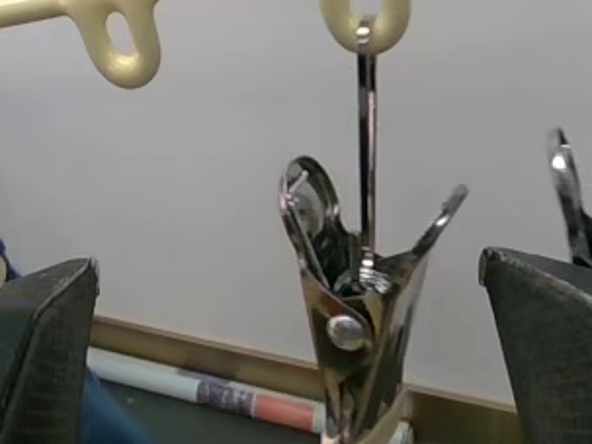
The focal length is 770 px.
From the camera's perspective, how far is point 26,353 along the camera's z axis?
0.243ft

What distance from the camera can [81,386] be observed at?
9.4 centimetres

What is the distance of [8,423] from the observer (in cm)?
6.6

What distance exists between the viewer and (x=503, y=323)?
0.355ft

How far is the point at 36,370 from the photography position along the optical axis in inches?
2.94

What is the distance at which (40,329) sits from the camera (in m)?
0.078

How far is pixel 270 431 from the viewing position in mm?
1098

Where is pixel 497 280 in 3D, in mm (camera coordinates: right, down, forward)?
(28, 8, 110)

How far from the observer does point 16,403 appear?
6.9 centimetres

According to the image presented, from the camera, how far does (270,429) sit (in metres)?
1.098
